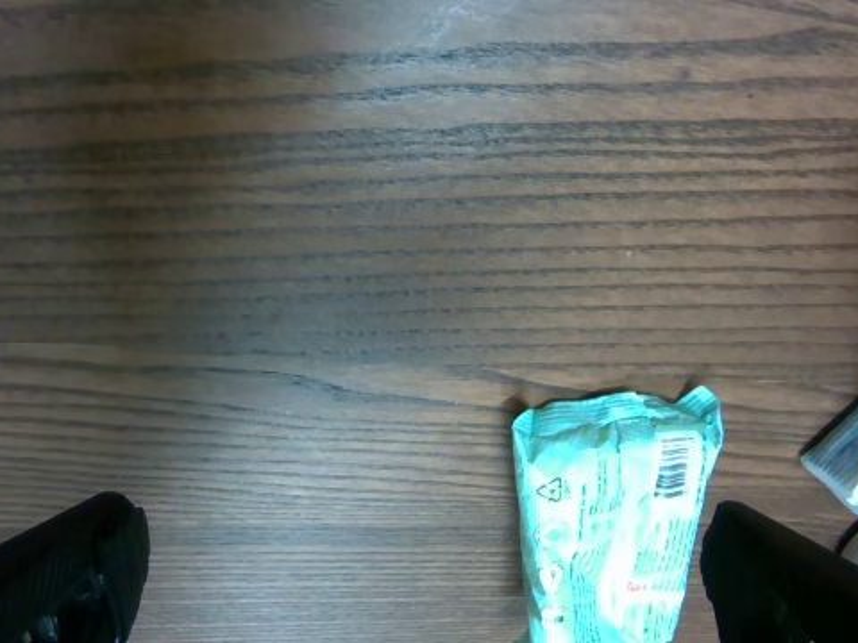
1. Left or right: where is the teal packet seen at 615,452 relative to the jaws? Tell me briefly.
My answer: right.
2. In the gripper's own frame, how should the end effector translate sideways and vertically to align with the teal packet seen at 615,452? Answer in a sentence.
It's 7 centimetres to the right and 6 centimetres down in the gripper's frame.
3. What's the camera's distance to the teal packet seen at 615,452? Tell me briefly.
20 centimetres from the camera.
